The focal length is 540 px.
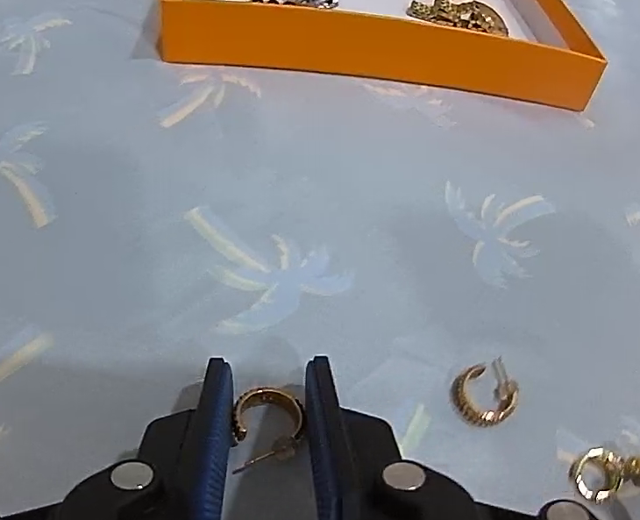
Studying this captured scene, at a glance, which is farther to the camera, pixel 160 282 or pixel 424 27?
pixel 424 27

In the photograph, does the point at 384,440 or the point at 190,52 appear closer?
the point at 384,440

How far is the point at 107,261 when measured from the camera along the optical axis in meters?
0.148

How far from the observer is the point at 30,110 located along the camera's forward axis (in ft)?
0.605

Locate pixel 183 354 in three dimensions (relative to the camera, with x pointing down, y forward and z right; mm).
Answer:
(25, 134, -35)

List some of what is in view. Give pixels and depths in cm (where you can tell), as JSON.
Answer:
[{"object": "gold hoop earring", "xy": [261, 409]}, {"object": "gold watch", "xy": [468, 13], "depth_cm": 26.5}, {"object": "orange box", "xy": [380, 49], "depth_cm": 21.4}, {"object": "palm-print blue cloth", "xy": [178, 188], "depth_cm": 17.0}, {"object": "chunky textured gold hoop", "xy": [482, 395]}]

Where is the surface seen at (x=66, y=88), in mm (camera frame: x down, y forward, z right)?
(-70, 195, -103)

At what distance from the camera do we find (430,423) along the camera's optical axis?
132 millimetres

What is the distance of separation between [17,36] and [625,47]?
14.42 inches

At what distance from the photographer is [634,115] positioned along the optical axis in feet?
0.822

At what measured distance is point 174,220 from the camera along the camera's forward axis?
6.36 inches

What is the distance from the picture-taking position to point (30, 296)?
0.445 feet

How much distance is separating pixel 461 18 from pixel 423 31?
0.258 ft

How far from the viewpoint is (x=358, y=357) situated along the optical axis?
0.466 ft

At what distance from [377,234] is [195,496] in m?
0.110

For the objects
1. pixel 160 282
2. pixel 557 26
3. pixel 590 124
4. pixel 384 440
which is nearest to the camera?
pixel 384 440

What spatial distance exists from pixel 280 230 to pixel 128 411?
0.238 ft

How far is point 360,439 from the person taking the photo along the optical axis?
0.092m
